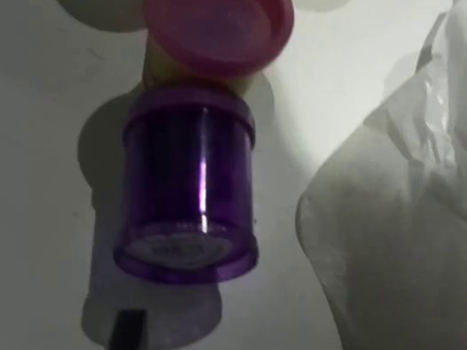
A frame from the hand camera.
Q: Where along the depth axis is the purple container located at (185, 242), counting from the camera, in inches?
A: The purple container located at (185, 242) sits about 7.6 inches away.
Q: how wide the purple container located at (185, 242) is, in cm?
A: I'd estimate 3.9 centimetres.
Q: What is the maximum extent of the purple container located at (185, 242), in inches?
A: It's about 2.5 inches long.
